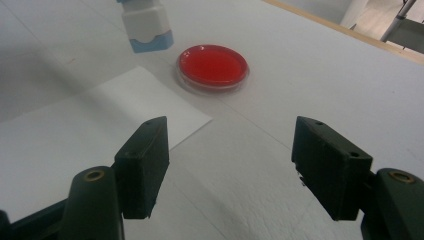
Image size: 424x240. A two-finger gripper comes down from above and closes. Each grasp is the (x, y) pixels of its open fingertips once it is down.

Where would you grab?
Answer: [[172, 66], [251, 77]]

